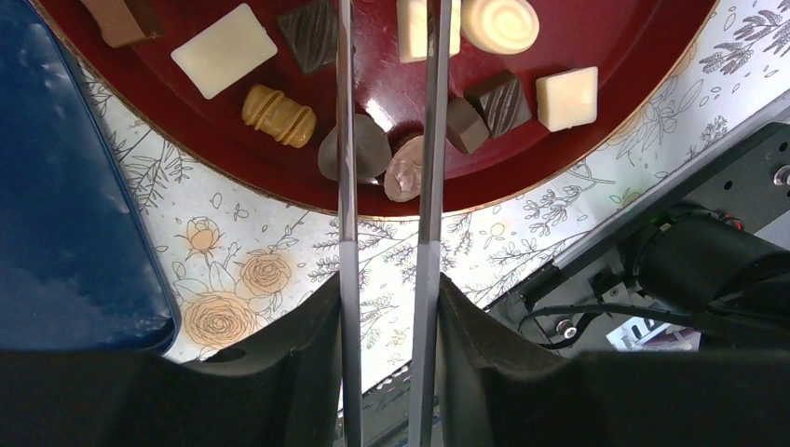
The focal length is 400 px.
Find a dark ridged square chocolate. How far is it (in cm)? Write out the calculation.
Position in the image: (495, 97)
Edge pixels: (487, 79), (512, 129)
Size in the image = sqrt((512 - 487)^2 + (129 - 79)^2) = 56 px
True size ≈ 2.7 cm
Depth = focal length * true size / size in the image = 400 * 2.7 / 56 = 19.3 cm
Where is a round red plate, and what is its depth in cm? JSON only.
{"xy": [629, 36], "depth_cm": 20.2}
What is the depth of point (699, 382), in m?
0.033
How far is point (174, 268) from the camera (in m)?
0.211
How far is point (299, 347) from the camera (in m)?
0.080
